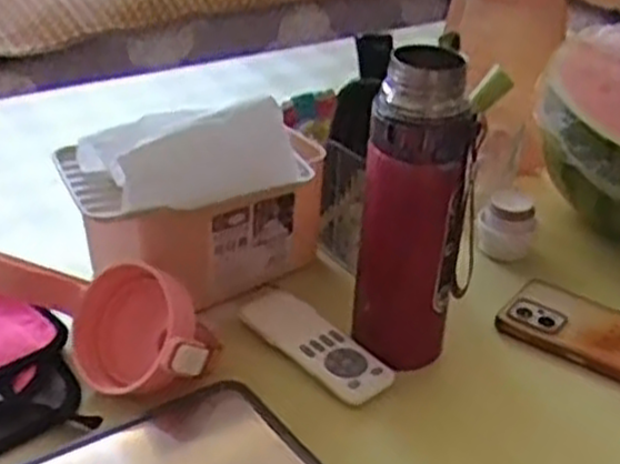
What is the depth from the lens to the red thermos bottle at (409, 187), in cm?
56.3
